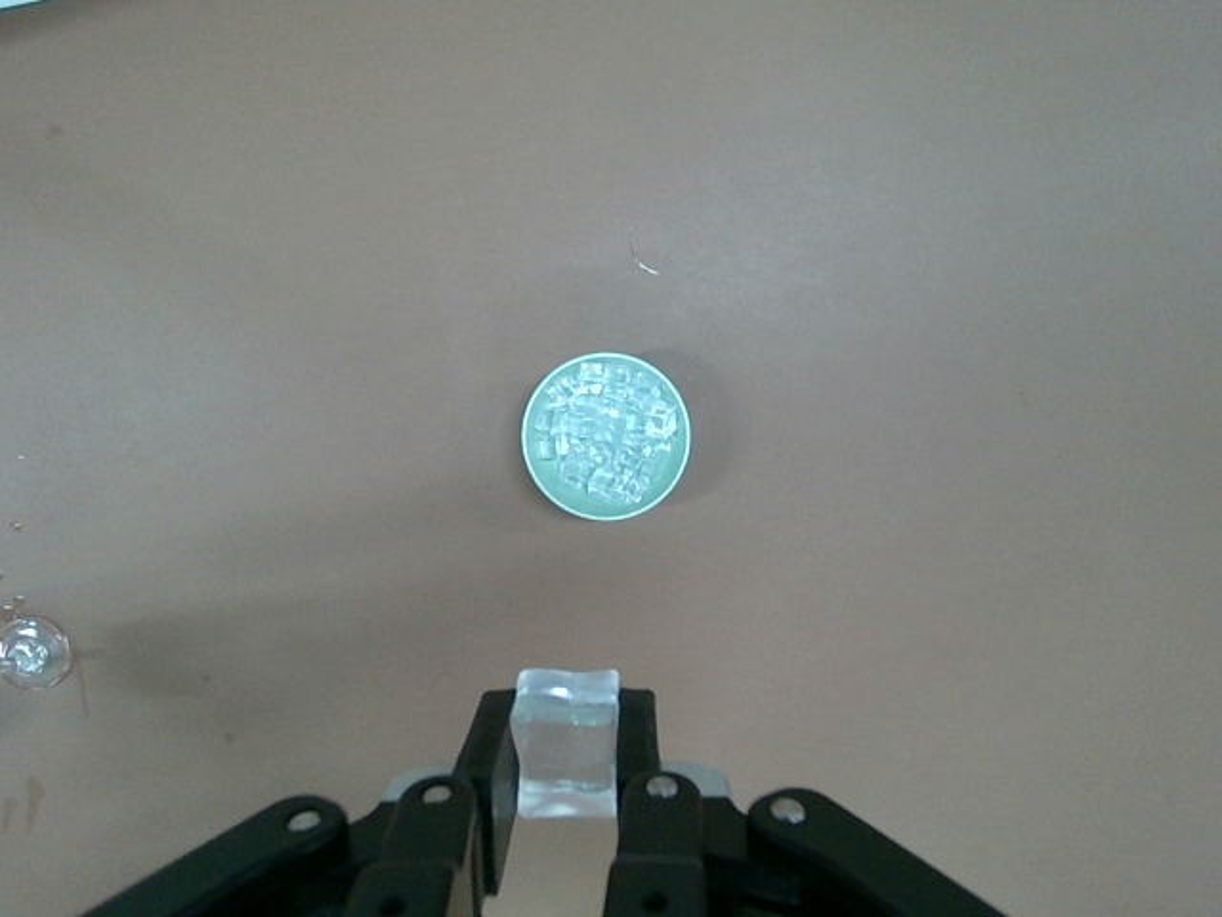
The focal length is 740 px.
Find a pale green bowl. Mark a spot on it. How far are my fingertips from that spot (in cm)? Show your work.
Where the fingertips would meet: at (566, 730), depth ≈ 16.4 cm
Pale green bowl: at (535, 449), depth ≈ 59.6 cm
Forward = object depth - fingertip depth = 59.6 - 16.4 = 43.2 cm
Right of the fingertips ≈ -5.3 cm
Down from the fingertips ≈ -6.9 cm
Straight-line distance = √(forward² + right² + down²) = √(43.2² + (-5.3)² + (-6.9)²) = 44.1 cm
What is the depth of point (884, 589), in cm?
65.3
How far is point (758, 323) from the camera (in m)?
0.62
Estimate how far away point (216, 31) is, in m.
0.59
